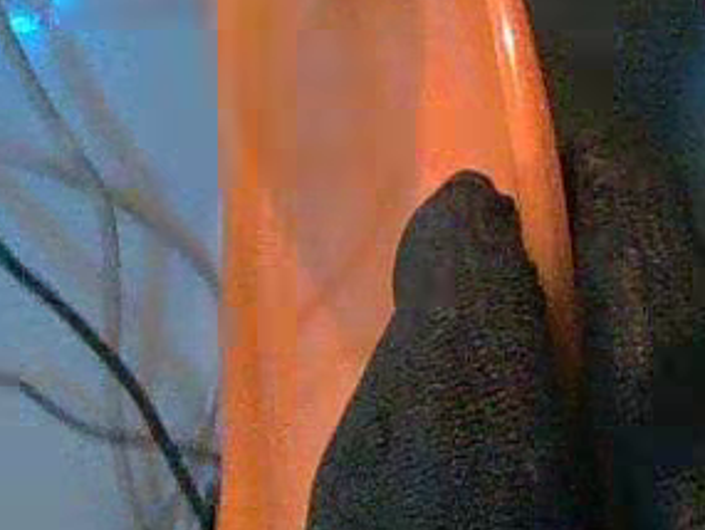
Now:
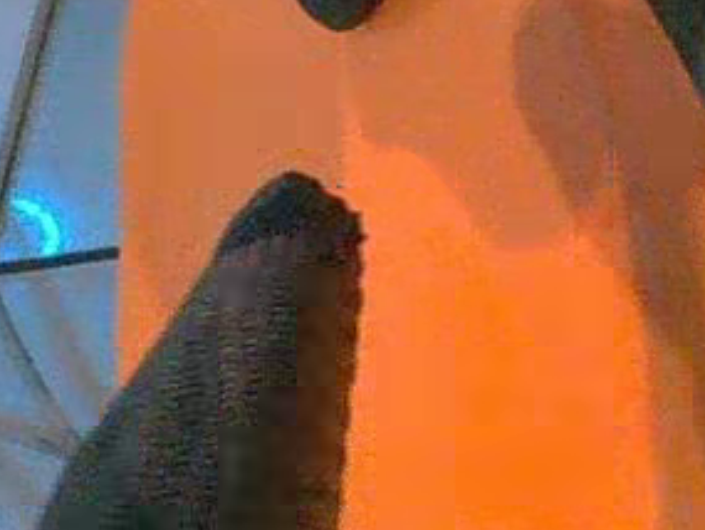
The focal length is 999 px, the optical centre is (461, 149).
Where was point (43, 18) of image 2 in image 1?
out of view
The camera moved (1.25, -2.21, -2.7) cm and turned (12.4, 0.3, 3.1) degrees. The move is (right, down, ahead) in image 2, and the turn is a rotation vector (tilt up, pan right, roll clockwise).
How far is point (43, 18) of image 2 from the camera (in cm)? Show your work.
Same point in image 1: out of view, so can't triangulate
Estimated depth ≈ 53.7 cm
